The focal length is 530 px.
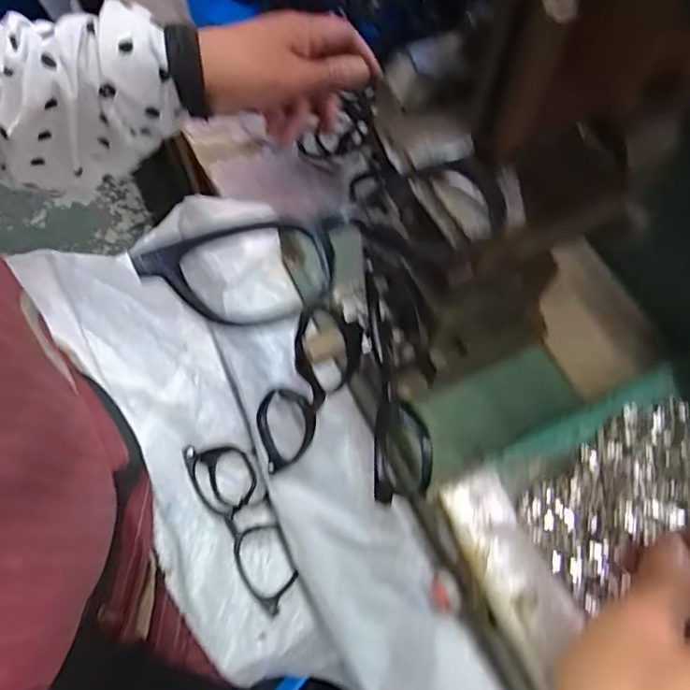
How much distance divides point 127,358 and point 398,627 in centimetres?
29.6

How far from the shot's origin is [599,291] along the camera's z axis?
1.130 ft

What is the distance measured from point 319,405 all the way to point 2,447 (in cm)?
17.1

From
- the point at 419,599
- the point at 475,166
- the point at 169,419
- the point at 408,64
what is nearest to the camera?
the point at 475,166

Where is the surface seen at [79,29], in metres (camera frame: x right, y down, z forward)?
(-0.160, -0.190, 0.319)

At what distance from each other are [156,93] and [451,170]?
212 mm

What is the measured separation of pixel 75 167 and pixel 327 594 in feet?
1.128

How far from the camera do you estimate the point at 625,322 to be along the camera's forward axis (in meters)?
0.357

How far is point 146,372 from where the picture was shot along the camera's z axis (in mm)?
440

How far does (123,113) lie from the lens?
1.102ft

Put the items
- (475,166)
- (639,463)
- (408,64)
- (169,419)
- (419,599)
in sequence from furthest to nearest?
(169,419) → (419,599) → (639,463) → (408,64) → (475,166)

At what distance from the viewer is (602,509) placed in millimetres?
272

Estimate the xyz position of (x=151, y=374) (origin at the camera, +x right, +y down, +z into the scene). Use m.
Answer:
(-0.160, 0.024, 0.439)

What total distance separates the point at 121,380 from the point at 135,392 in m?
0.015

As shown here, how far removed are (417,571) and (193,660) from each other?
18.2 cm

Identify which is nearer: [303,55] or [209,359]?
[303,55]

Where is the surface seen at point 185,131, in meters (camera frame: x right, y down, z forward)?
(-0.141, -0.189, 0.469)

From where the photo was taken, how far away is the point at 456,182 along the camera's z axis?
20.9cm

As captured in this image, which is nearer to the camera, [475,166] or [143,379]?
[475,166]

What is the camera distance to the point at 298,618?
16.23 inches

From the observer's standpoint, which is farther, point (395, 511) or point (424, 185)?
point (395, 511)

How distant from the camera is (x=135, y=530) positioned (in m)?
0.356

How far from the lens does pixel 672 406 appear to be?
288mm
